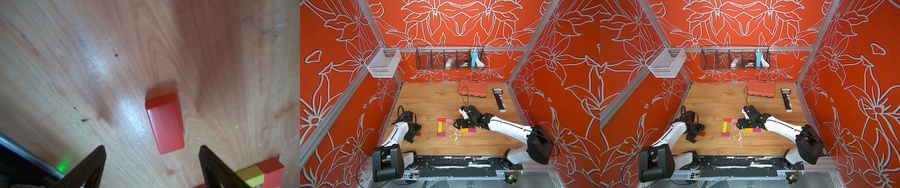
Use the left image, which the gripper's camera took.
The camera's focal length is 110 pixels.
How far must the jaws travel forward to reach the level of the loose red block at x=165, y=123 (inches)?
0.5 inches
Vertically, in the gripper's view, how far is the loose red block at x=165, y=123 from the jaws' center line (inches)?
0.7 inches up
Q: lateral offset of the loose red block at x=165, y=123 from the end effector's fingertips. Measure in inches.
0.5 inches right
